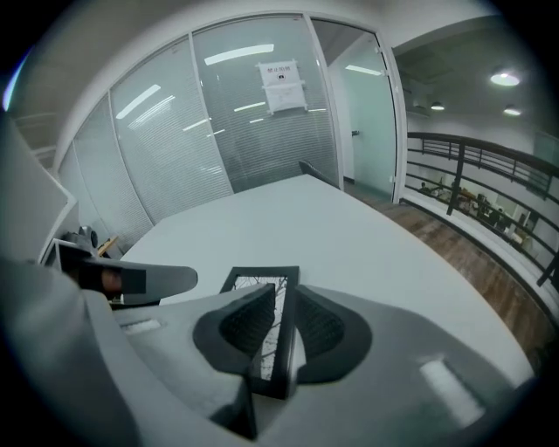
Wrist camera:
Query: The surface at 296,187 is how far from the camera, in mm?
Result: 574 mm
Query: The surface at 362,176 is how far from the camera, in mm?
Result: 2093 mm
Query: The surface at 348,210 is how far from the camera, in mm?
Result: 326 mm
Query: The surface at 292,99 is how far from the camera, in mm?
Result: 929 mm
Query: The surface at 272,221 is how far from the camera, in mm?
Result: 372 mm
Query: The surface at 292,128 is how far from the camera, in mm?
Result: 1059 mm
